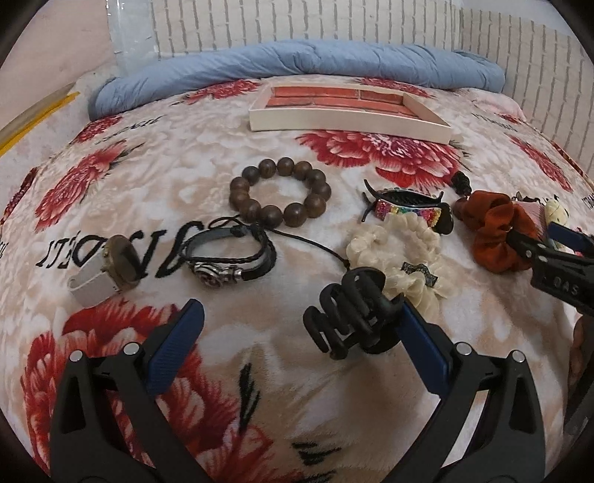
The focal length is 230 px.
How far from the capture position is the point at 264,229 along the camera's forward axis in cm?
18.1

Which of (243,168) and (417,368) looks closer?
(417,368)

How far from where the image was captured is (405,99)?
1.438ft

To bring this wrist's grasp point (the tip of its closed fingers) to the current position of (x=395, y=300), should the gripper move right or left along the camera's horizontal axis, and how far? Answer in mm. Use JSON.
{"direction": "right", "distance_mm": 48}

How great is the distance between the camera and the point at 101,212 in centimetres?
20.8

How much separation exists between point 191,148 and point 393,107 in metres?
0.428

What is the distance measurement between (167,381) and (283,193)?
0.607 feet

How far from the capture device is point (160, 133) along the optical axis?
35.9 cm

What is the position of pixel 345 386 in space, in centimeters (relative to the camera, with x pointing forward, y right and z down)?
(9.9, 2.5, 7.8)

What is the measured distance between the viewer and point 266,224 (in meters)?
0.181

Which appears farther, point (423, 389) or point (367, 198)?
point (367, 198)

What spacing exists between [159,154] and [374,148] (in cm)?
31.4

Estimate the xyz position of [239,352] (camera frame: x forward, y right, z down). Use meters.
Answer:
(0.116, -0.033, 0.066)

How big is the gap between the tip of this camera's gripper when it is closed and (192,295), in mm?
71

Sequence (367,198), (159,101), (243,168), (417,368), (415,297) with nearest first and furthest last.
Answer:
(417,368), (415,297), (367,198), (243,168), (159,101)

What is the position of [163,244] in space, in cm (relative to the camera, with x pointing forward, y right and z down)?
(17.4, -11.5, 0.7)

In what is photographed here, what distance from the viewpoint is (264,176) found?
23.0 centimetres

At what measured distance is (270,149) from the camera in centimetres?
27.4

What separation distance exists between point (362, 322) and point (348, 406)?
1.93 inches

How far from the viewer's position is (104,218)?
200mm

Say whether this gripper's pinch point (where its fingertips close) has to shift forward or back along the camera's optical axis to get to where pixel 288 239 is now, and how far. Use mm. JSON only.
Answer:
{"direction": "forward", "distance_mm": 44}

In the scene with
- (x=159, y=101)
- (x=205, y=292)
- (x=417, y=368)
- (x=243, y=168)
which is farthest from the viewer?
(x=159, y=101)

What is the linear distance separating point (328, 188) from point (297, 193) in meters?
0.032

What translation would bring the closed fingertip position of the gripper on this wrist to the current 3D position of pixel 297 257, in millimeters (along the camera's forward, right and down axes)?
(32, 1, -20)

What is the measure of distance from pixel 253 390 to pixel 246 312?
4.9 cm

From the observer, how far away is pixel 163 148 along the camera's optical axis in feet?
1.001

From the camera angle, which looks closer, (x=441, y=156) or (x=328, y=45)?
(x=441, y=156)
